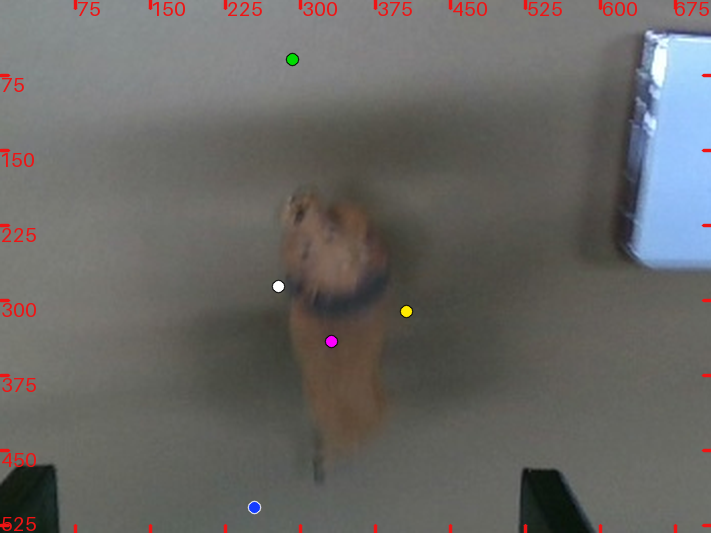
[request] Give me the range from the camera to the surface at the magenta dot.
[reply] About 24.3cm.
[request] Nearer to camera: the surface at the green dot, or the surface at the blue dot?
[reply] The surface at the green dot.
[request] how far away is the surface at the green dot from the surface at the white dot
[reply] About 8.1cm.
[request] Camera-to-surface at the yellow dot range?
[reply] About 29.3cm.
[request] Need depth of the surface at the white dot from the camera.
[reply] About 28.6cm.
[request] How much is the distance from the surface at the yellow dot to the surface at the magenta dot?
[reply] About 5.7cm.
